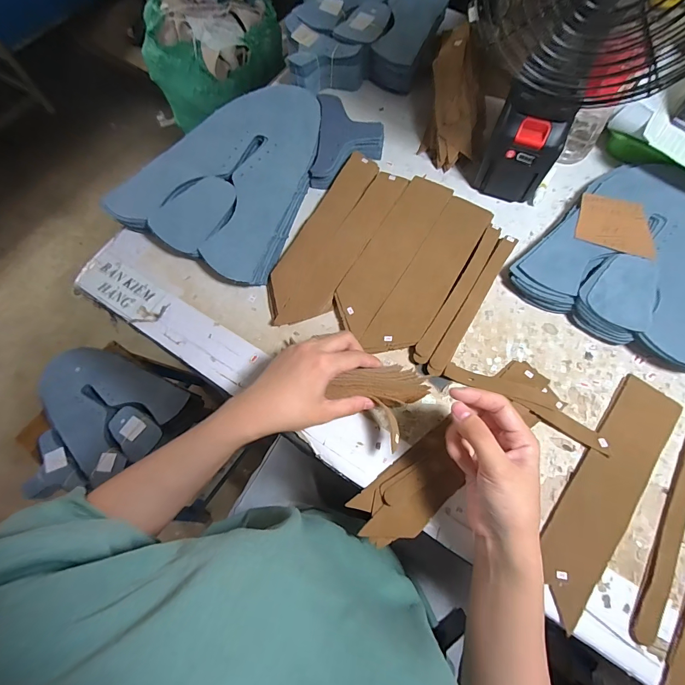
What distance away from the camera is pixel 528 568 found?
0.841 ft

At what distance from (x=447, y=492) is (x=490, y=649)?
0.374 feet

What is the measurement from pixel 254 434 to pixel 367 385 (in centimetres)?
11.6

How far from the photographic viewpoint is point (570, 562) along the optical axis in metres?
0.316

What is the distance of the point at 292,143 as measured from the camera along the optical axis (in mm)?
468

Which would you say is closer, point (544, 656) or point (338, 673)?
point (338, 673)

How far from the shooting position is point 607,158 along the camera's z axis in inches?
19.33

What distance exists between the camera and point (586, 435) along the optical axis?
13.98 inches

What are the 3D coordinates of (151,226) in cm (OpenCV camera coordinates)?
(-22.6, -13.7, 42.3)

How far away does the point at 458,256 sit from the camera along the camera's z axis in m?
0.420

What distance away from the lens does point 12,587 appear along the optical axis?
0.547 feet

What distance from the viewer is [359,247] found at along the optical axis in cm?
42.6

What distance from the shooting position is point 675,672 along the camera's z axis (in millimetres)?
289

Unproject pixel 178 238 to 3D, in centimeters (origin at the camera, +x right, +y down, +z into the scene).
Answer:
(-19.4, -12.3, 42.1)

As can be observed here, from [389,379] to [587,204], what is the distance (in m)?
0.325

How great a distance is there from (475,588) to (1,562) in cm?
31.0

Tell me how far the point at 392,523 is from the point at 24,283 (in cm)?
182.7

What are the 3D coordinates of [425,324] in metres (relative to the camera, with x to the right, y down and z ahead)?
(0.091, -0.019, 0.390)

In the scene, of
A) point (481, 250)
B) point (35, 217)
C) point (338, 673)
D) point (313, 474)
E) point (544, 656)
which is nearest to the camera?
point (338, 673)

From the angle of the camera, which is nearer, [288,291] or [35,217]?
[288,291]

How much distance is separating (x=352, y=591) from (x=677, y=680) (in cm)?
27.5

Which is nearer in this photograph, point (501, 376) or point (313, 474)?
point (501, 376)

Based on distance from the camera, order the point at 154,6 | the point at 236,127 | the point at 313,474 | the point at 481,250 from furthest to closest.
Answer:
the point at 154,6 > the point at 313,474 > the point at 236,127 > the point at 481,250
